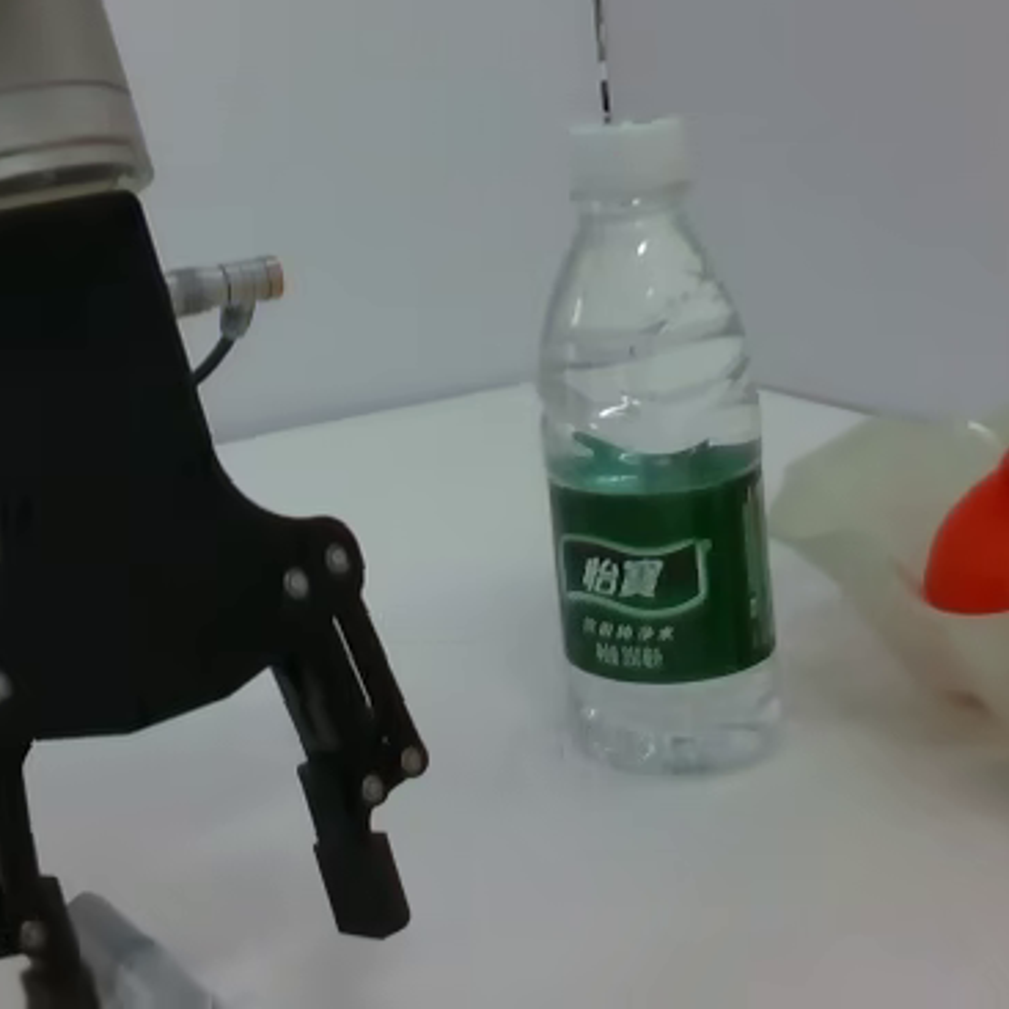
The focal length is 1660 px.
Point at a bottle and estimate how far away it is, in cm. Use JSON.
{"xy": [658, 477], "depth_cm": 43.4}
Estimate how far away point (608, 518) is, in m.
0.440
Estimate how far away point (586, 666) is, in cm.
46.0
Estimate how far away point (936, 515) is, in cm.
54.5
